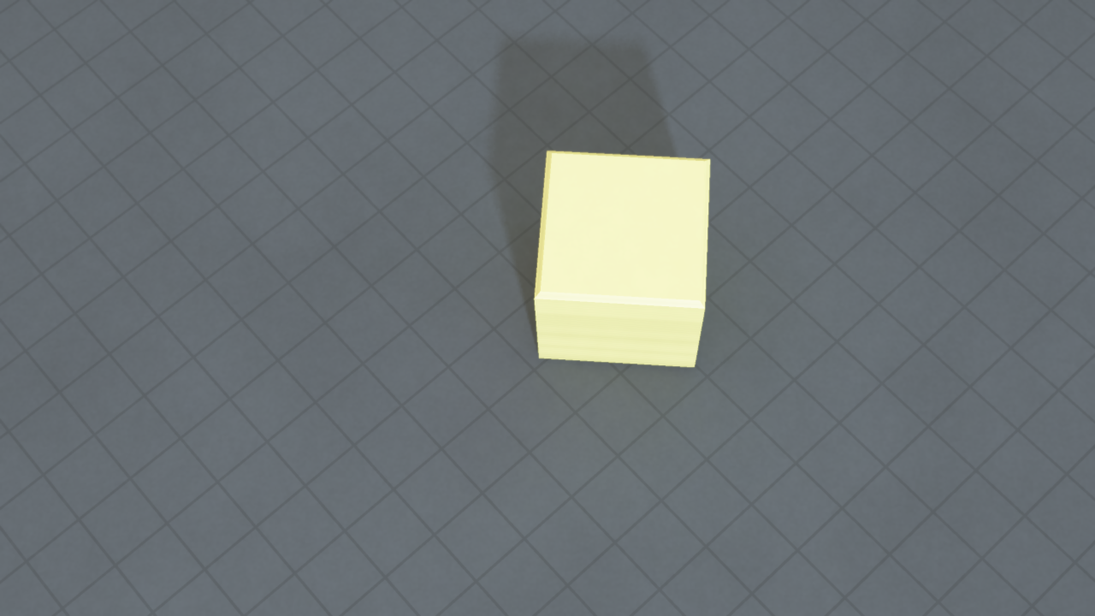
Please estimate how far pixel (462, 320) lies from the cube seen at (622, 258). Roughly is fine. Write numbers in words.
Four centimetres
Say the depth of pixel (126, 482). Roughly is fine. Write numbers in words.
Twenty-five centimetres
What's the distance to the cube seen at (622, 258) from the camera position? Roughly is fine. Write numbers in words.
Twenty-four centimetres
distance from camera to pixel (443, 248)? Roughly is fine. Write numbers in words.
Twenty-seven centimetres
